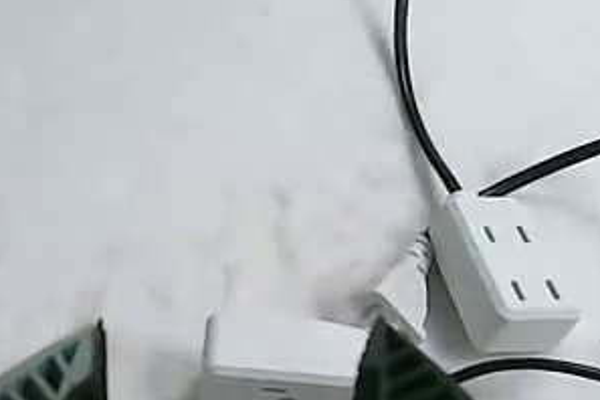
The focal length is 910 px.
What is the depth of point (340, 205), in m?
0.32
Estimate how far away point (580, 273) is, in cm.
28.8
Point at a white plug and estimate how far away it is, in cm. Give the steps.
Pixel: (502, 267)
Opposite edges: (471, 192), (537, 351)
Apparent span = √((537 − 471)² + (351 − 192)²) = 172 px
Real span ≈ 5.7 cm
Depth = focal length × real span ÷ apparent span = 910 × 5.7 ÷ 172 = 30.2 cm
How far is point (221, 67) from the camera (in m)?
0.38
